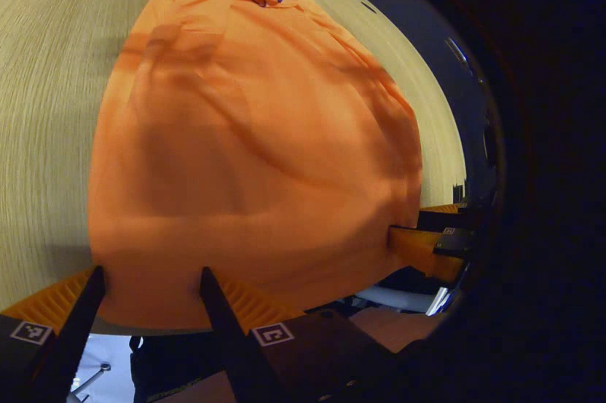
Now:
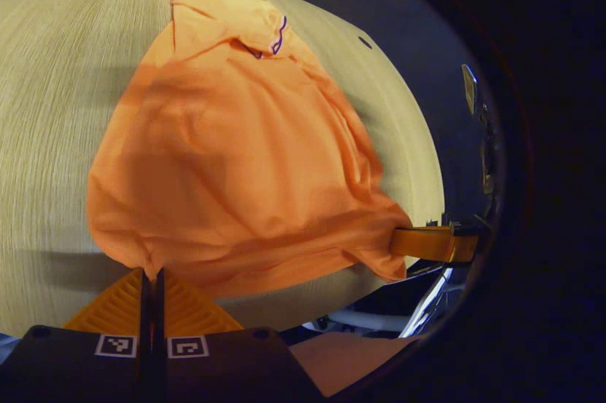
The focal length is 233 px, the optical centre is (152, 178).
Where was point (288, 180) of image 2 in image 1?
[316, 122]
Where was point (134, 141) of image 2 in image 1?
[138, 84]
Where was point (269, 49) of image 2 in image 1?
out of view
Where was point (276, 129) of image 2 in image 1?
[295, 70]
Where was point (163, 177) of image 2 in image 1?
[175, 120]
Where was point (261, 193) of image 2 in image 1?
[290, 135]
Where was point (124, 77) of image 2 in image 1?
[123, 29]
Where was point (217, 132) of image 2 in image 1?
[231, 71]
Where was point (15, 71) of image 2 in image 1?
[9, 39]
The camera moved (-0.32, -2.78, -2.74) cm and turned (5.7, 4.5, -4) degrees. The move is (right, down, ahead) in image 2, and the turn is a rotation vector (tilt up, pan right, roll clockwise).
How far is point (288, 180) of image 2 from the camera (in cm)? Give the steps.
Match in image 1: (316, 122)
Lens distortion: too large to triangulate
Depth ≈ 18.9 cm
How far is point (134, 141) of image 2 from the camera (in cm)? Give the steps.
Match in image 1: (138, 84)
Lens distortion: too large to triangulate
Depth ≈ 19.0 cm
